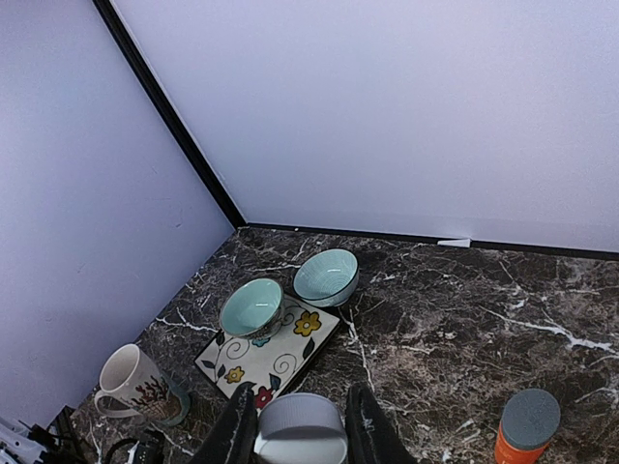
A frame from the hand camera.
- Give me the range from the camera to the cap at (302, 417). Give it in centimetres.
- About 8.1 centimetres.
- Distance of the spot at pixel (202, 245) relative to the cap at (302, 417) (centimetres)?
- My estimate is 88.0 centimetres.
- Estimate how far from the lens the spot at pixel (505, 155) is. Give it in centimetres.
- Looks like 39.7 centimetres.
- Give the depth of the spot at pixel (202, 245) relative to the camera. Give it in centimetres.
- Its depth is about 91.5 centimetres.
- How far back from the lens is the spot at pixel (70, 361) (centimetres)?
- That's 64.4 centimetres.
- From where this photo was taken, how far away is the spot at pixel (158, 195) (centimetres)?
- The spot at pixel (158, 195) sits about 81.1 centimetres away.
- Which has the larger distance to the camera, the spot at pixel (139, 148) or the spot at pixel (127, 360)?
- Probably the spot at pixel (139, 148).
